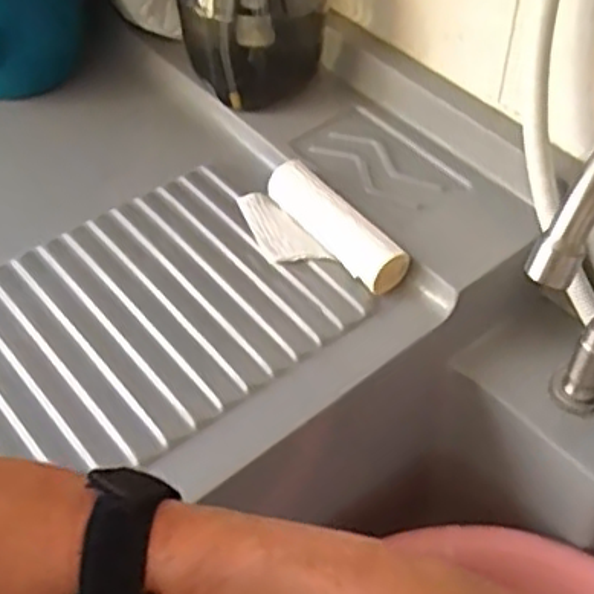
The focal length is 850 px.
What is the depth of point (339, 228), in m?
0.634
